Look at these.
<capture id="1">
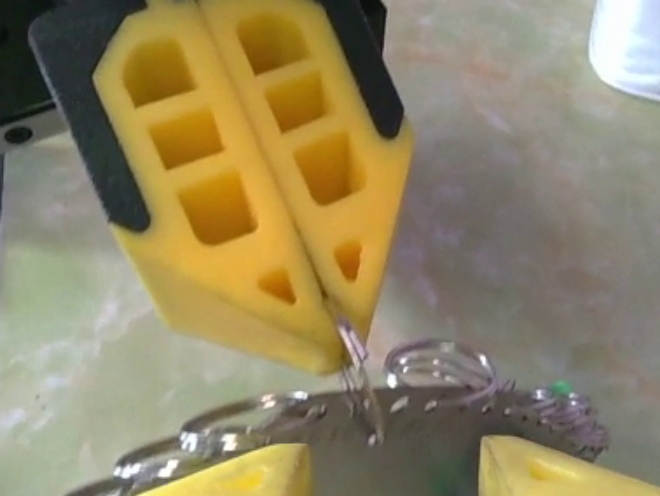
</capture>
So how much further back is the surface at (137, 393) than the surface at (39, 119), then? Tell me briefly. The surface at (137, 393) is farther by 14.0 cm.
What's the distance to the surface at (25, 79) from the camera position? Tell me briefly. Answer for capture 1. 13.7 cm.
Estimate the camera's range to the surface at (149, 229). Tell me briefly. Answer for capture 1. It's roughly 10.4 cm from the lens.
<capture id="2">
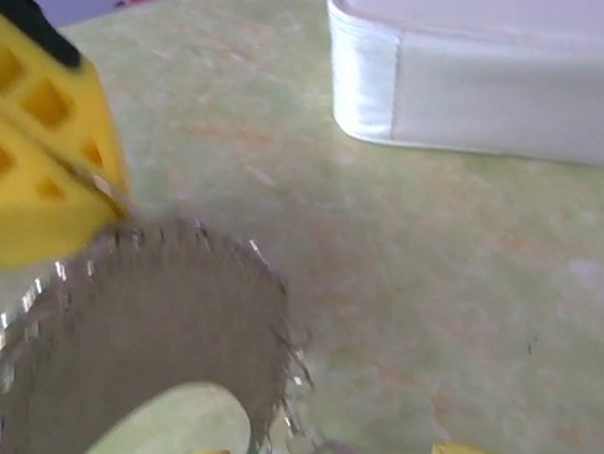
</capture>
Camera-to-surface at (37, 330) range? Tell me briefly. Its depth is about 12.1 cm.
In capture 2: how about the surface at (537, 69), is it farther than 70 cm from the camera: No.
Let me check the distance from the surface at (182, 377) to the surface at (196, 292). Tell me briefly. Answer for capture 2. It's about 2.5 cm.
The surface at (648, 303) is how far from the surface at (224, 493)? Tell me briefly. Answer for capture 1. It comes to 26.3 cm.
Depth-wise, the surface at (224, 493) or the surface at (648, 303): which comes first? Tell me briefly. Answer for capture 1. The surface at (224, 493) is closer to the camera.
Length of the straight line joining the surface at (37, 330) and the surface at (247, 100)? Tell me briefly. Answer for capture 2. The distance is about 36.9 cm.
